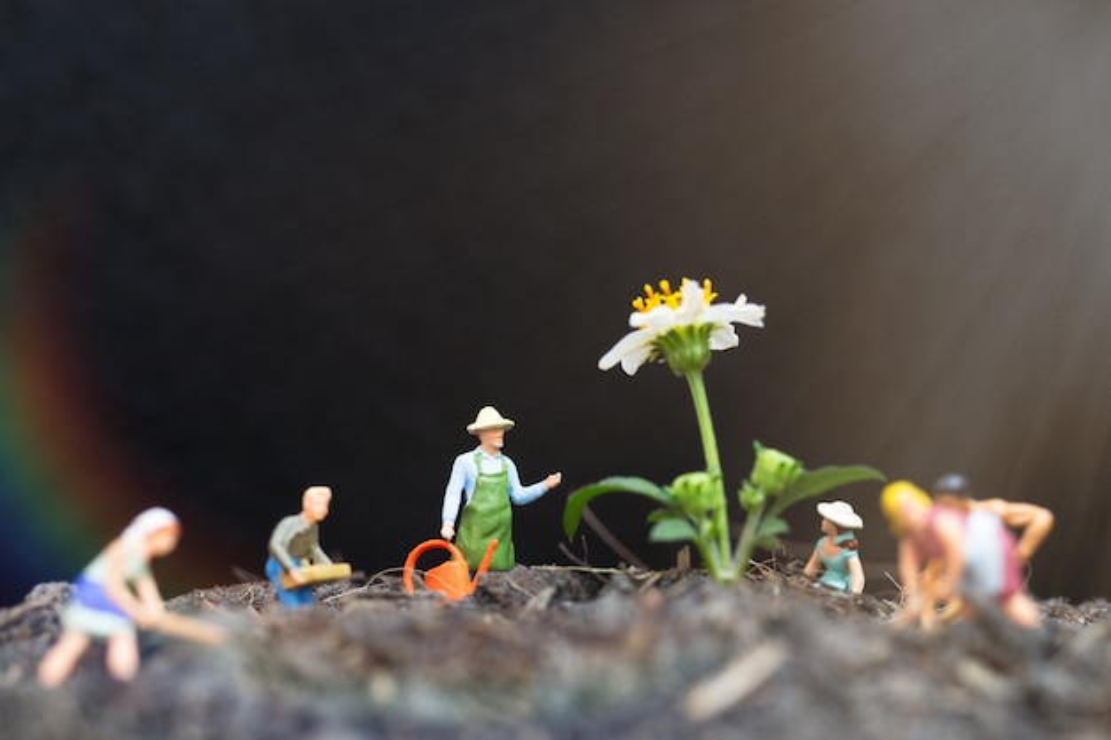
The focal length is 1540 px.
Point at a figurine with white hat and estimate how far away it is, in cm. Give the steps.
Location: (487, 494)
Opposite edges: (474, 568), (496, 409)
Span in the image = √((496 - 474)² + (568 - 409)²) = 161 px
Real span ≈ 2.1 cm
Depth = focal length · real span / span in the image = 1540 · 2.1 / 161 = 20.1 cm
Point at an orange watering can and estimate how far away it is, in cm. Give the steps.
Location: (448, 570)
Opposite edges: (401, 574), (488, 566)
Span in the image = √((488 - 401)² + (574 - 566)²) = 87 px
Real span ≈ 1.0 cm
Depth = focal length · real span / span in the image = 1540 · 1.0 / 87 = 17.7 cm
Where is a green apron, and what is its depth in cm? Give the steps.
Location: (488, 519)
Opposite edges: (481, 455), (490, 568)
Span in the image = √((490 - 481)² + (568 - 455)²) = 113 px
Real span ≈ 1.5 cm
Depth = focal length · real span / span in the image = 1540 · 1.5 / 113 = 20.4 cm
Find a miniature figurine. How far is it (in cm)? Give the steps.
Location: (114, 600)
Opposite edges: (55, 685), (167, 510)
Span in the image = √((167 - 55)² + (685 - 510)²) = 208 px
Real span ≈ 1.9 cm
Depth = focal length · real span / span in the image = 1540 · 1.9 / 208 = 14.1 cm
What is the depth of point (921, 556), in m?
0.143
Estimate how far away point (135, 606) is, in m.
0.136
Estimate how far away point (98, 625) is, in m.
0.136
